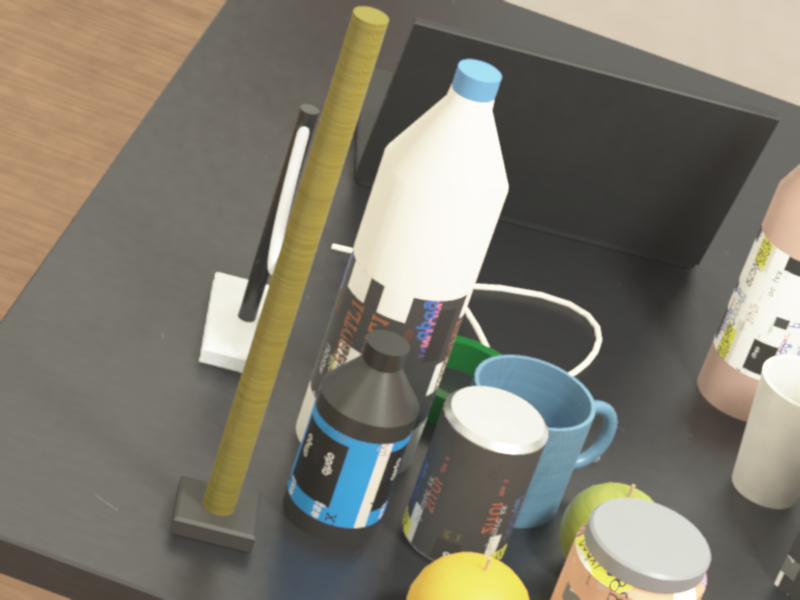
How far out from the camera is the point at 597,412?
6.140ft

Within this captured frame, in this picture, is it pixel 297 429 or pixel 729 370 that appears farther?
pixel 729 370

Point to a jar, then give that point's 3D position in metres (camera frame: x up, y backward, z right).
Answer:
(635, 555), at (-0.162, -1.645, 0.150)

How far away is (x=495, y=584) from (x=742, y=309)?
0.463m

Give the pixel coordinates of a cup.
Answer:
(772, 438)

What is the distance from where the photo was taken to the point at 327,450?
173.8 centimetres

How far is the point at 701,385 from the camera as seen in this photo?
2080 millimetres

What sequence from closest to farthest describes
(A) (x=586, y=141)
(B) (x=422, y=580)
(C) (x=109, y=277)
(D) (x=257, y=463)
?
(B) (x=422, y=580) → (D) (x=257, y=463) → (C) (x=109, y=277) → (A) (x=586, y=141)

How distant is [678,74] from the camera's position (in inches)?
101.89

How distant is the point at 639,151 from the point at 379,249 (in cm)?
44.5

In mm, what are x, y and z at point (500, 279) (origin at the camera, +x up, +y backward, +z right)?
(17, -2141, 83)

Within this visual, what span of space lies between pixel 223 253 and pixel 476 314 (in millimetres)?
209

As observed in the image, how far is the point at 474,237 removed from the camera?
1.753 metres

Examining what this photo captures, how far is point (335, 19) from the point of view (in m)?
2.469

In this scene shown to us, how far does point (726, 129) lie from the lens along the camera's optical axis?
211.5cm

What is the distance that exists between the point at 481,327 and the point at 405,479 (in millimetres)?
242

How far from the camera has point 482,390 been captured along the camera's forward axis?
5.833 feet

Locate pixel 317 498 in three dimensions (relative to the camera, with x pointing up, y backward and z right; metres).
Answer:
(-0.134, -1.756, -0.056)

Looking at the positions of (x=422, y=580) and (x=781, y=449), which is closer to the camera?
(x=422, y=580)
